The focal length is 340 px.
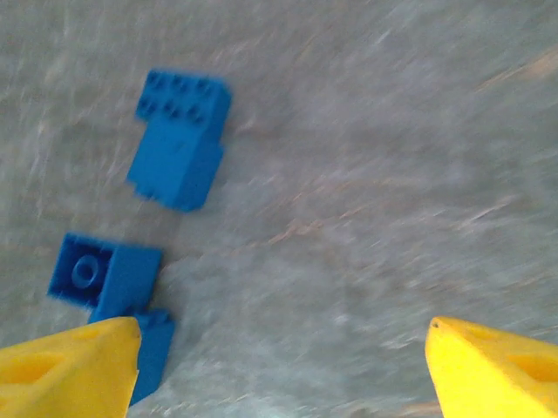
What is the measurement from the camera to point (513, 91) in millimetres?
173

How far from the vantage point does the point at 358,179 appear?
0.18 meters

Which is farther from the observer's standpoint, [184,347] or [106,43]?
[106,43]

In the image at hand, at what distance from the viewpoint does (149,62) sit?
22.5 centimetres

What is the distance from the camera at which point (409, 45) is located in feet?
0.62

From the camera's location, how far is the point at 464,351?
0.08m

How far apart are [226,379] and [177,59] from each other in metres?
0.20

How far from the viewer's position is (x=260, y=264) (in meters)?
0.19

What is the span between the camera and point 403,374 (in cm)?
16.2

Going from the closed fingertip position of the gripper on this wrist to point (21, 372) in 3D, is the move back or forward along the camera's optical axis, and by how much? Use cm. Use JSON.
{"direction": "back", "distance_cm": 2.3}

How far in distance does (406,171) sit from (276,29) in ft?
0.39

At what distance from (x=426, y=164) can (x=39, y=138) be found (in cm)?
25.2

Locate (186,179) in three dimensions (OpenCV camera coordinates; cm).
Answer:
(-4.9, -1.3, 17.3)

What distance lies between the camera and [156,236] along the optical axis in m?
0.20

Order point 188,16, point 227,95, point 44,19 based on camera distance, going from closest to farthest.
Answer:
1. point 227,95
2. point 188,16
3. point 44,19

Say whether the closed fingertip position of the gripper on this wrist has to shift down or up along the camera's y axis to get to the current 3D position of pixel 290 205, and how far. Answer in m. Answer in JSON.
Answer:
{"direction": "up", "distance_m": 0.035}

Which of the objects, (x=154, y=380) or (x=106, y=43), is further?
(x=106, y=43)

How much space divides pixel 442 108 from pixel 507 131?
3.3 centimetres

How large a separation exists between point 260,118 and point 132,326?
14.2 cm

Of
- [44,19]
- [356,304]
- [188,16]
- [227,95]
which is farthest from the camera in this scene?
[44,19]

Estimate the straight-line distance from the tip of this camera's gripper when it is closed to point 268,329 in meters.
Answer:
0.09

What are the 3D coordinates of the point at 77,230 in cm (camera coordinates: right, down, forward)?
(-13.1, 1.5, 21.6)

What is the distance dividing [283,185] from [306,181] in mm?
13

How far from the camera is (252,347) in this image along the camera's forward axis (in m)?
0.18

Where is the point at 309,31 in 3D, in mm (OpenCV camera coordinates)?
(16, -105, 203)

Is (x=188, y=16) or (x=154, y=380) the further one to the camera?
(x=188, y=16)

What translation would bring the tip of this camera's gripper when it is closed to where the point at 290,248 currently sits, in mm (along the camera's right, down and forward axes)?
(4, -12, 91)
